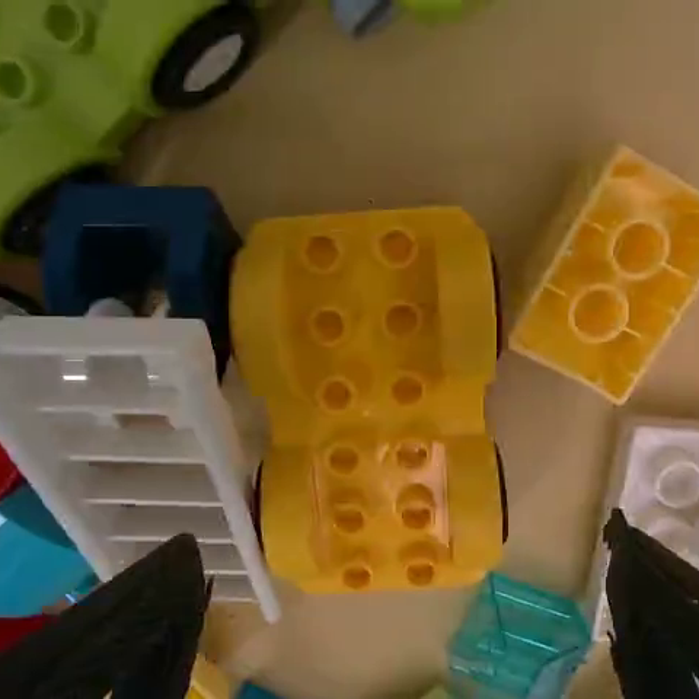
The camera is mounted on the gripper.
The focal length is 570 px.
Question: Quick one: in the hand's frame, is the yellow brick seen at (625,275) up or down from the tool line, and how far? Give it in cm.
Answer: Up 3.3 cm

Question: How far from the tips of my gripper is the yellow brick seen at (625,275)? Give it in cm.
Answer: Roughly 7.7 cm

